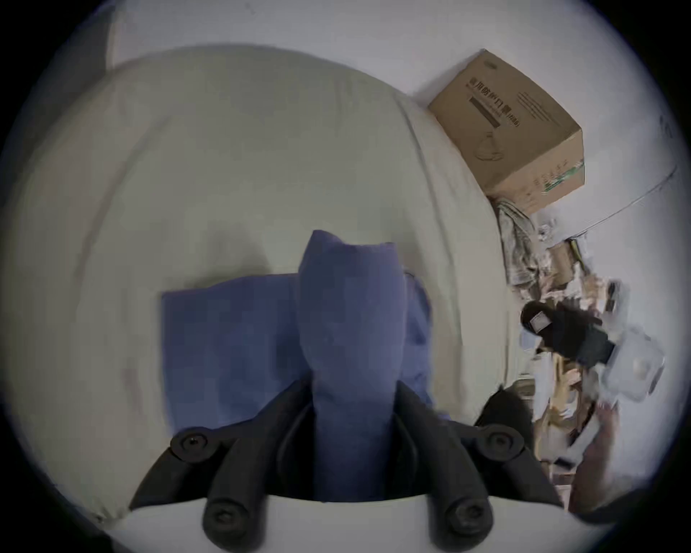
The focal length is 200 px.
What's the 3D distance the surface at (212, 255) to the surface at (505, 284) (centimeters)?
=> 60.8 cm.
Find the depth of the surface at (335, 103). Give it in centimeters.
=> 33.1 cm.
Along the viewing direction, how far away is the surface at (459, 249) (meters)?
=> 0.340 m.
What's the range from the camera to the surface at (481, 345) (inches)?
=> 11.6 in.
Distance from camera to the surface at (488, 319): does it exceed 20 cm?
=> Yes.
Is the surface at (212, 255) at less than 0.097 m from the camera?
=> No.
